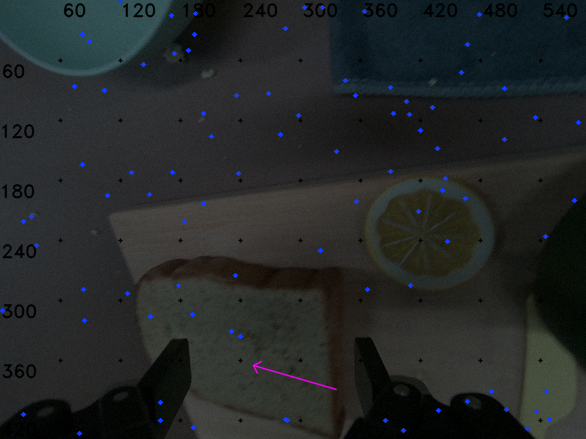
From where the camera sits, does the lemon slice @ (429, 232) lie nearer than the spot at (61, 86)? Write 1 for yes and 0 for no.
1

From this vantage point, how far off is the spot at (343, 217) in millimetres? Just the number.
186

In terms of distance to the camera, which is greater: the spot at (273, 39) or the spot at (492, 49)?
spot at (273, 39)

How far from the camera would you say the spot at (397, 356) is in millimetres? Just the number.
206

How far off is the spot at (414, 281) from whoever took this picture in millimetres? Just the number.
179

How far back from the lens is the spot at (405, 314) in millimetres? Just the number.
193

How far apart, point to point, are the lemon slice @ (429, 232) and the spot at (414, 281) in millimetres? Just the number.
28

